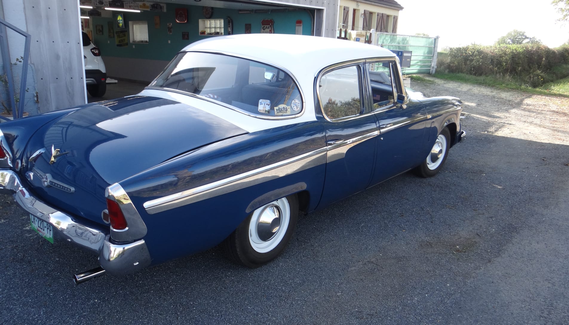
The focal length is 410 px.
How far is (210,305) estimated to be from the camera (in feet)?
8.92

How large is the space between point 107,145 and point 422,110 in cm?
336

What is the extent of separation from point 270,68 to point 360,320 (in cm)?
204

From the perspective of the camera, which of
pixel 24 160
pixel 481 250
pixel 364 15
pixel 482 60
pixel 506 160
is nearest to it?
pixel 24 160

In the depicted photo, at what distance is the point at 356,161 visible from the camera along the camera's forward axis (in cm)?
366

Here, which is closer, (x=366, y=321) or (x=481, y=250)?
(x=366, y=321)

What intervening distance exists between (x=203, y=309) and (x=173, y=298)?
0.82 feet

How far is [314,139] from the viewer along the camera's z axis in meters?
3.20

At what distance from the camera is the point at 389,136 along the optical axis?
13.1 feet

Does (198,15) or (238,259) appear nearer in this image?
(238,259)

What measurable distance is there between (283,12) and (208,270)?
9.54 metres

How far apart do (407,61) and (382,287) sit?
8692 millimetres

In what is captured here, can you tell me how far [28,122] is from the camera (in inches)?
126

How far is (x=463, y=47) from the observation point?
19562 mm

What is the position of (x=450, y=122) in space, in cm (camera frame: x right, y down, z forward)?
(216, -51, 529)

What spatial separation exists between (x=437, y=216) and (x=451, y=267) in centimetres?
104

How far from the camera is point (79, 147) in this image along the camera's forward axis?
8.68ft

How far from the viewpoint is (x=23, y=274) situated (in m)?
2.91

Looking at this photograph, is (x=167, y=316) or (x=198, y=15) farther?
(x=198, y=15)

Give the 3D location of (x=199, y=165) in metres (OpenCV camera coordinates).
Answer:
(-0.51, 0.02, 2.48)

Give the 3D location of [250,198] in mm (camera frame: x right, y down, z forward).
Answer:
(-231, 244, 2785)

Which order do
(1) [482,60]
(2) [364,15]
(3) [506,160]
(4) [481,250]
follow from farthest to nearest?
(2) [364,15]
(1) [482,60]
(3) [506,160]
(4) [481,250]

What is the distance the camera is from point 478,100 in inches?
504
